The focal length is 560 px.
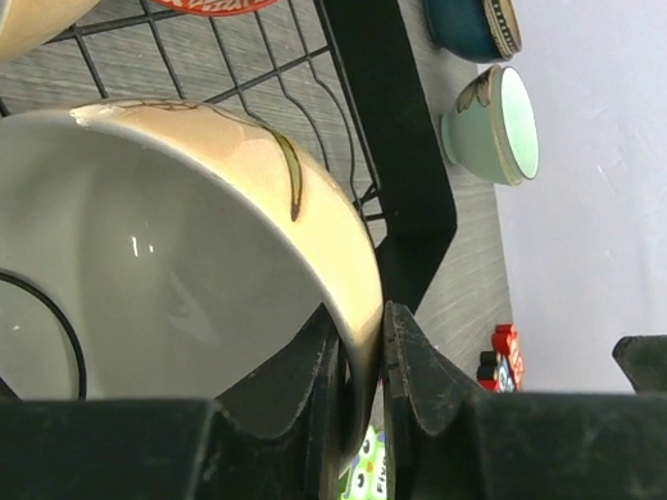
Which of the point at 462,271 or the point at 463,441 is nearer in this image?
the point at 463,441

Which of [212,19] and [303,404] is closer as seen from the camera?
[303,404]

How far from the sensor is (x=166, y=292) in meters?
0.18

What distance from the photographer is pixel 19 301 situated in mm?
162

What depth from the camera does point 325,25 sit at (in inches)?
12.86

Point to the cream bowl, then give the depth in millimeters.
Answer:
(159, 245), 171 millimeters

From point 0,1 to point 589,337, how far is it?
2.387 ft

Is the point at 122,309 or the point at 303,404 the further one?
the point at 122,309

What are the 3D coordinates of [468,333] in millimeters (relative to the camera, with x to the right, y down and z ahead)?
(137, 85, 552)

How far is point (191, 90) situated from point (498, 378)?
439 mm

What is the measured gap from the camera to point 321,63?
12.84 inches

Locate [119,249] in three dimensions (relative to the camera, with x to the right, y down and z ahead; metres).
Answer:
(-0.063, 0.000, 0.168)

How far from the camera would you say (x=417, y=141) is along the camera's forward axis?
0.34m

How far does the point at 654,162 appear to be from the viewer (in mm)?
631

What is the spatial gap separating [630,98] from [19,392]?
68.6 cm

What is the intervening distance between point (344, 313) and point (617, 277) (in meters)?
0.66

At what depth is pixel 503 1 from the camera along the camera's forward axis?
0.51 metres

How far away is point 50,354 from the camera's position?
0.17 metres
